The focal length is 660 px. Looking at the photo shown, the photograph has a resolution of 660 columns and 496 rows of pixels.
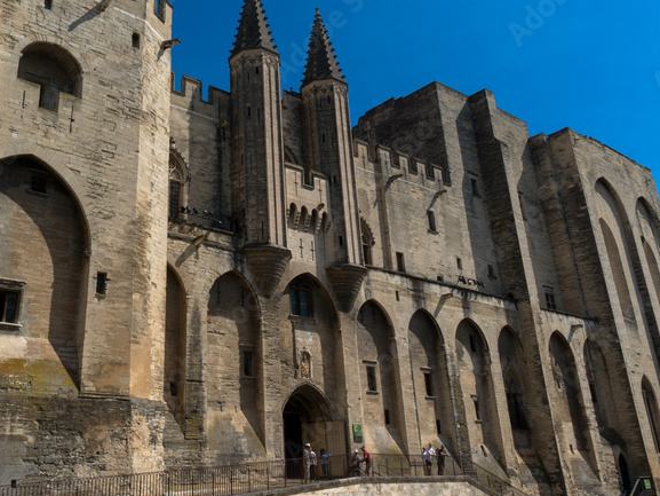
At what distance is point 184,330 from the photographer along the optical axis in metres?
21.4

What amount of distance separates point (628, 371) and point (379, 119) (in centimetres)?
2007

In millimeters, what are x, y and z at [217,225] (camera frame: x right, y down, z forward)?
(-4332, -885, 25196)

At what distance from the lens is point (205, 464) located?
801 inches

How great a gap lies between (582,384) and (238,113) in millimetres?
23373

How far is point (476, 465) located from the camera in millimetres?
29233

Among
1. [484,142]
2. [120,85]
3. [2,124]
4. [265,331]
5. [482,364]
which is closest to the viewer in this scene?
[2,124]

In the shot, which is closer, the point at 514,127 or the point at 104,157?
the point at 104,157

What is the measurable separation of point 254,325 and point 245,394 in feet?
7.93

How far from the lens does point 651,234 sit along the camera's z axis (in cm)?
5080

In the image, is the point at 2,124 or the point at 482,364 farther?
the point at 482,364

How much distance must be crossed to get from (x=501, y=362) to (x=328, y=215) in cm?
1302

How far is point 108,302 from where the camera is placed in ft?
56.2

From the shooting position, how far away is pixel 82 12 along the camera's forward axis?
1907cm

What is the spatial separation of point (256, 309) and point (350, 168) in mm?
7897

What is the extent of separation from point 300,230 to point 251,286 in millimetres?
3533

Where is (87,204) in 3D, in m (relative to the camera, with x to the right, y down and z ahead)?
(-6.62, -1.17, 17.48)

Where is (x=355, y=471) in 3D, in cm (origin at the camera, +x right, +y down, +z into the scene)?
(75, 731, 2272)

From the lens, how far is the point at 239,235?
2424 cm

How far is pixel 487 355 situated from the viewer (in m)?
32.8

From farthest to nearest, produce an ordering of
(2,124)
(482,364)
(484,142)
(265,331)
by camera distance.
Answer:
(484,142) → (482,364) → (265,331) → (2,124)

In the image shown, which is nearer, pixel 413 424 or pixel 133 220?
pixel 133 220

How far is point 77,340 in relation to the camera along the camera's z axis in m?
16.5
